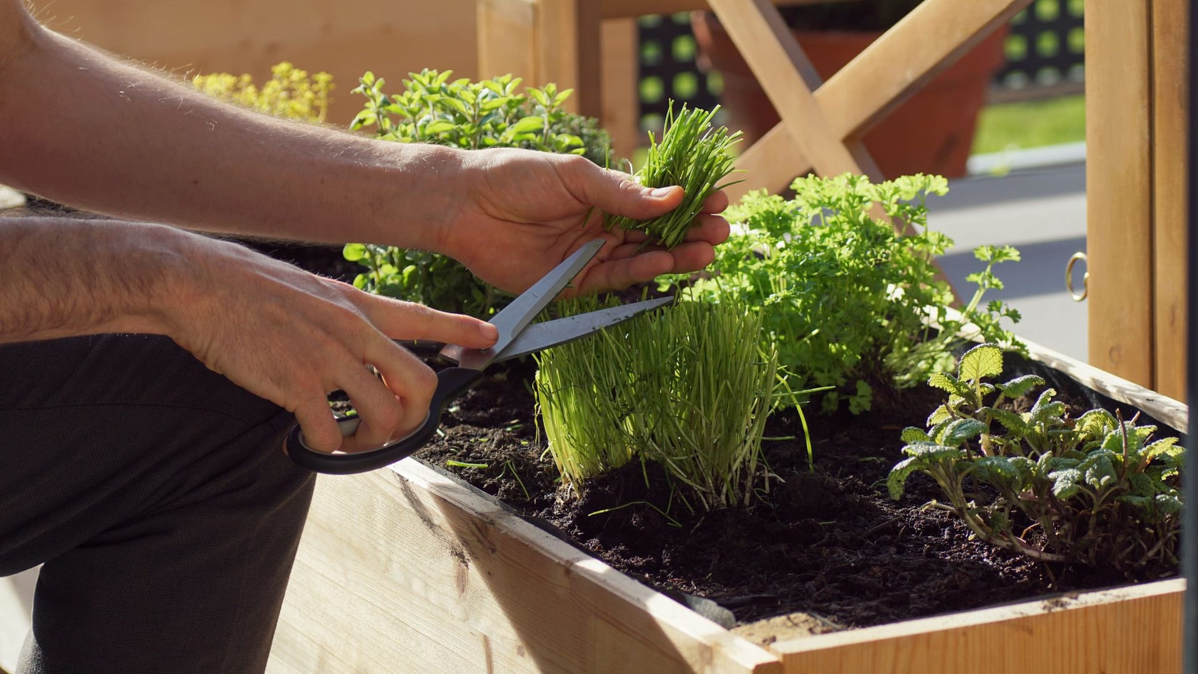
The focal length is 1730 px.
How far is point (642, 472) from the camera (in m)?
0.948
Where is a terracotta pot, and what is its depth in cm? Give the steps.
Position in the image: (895, 135)
Edges: (699, 62), (976, 120)
Apparent size = √((976 − 699)² + (120 − 62)²) = 283 px
Actual size ≈ 36.8 cm
Depth = focal length × actual size ÷ apparent size = 1730 × 36.8 ÷ 283 = 225.0 cm
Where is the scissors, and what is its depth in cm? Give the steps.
Position in the image: (477, 361)
Edges: (312, 469), (671, 300)
Apparent size = √((671 − 312)² + (469 − 300)²) = 397 px
Actual size ≈ 20.5 cm
Depth = focal length × actual size ÷ apparent size = 1730 × 20.5 ÷ 397 = 89.3 cm
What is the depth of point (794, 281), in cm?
102.6
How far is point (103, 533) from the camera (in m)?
0.882
